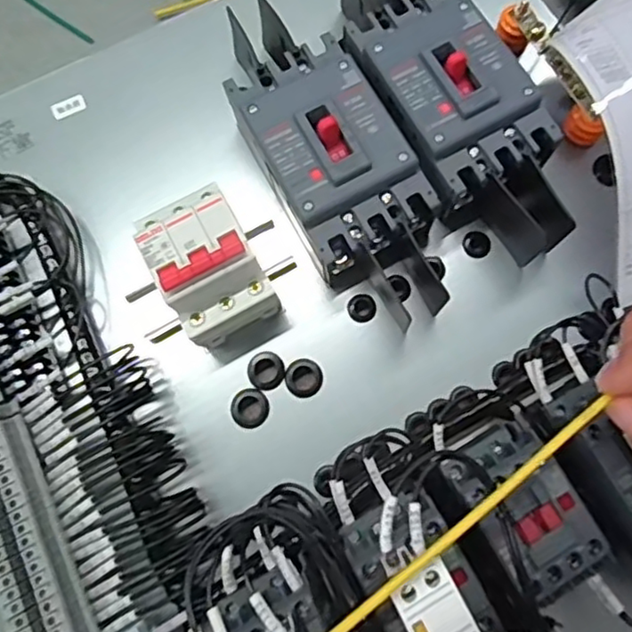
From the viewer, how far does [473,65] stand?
1.159 ft

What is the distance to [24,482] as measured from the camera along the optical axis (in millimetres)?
345

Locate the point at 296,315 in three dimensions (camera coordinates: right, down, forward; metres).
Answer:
(-0.012, -0.002, 0.399)

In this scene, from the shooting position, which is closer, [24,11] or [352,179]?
[352,179]

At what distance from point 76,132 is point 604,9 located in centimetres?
35.6

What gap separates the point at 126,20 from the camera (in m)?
0.464

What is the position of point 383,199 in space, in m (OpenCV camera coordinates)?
(0.039, -0.068, 0.359)

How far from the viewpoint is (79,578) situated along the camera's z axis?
0.342m

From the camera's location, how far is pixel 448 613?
0.258 meters

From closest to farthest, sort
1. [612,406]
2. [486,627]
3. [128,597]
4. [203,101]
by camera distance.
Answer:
1. [612,406]
2. [486,627]
3. [128,597]
4. [203,101]

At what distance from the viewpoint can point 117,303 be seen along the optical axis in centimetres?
40.3

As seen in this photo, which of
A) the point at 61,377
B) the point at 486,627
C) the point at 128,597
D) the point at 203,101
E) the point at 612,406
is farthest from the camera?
the point at 203,101

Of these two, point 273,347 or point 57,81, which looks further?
point 57,81

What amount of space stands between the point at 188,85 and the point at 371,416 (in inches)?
10.08

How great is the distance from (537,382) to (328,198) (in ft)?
0.484

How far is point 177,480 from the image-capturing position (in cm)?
37.8

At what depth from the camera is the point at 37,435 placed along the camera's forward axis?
1.185ft

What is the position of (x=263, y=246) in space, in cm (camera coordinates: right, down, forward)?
(-3.4, -4.6, 40.9)

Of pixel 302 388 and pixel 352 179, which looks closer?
pixel 352 179

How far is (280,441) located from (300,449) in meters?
0.012

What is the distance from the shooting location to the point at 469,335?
0.394 metres

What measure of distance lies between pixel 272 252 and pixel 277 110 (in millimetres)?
94

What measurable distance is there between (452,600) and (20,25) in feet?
1.574
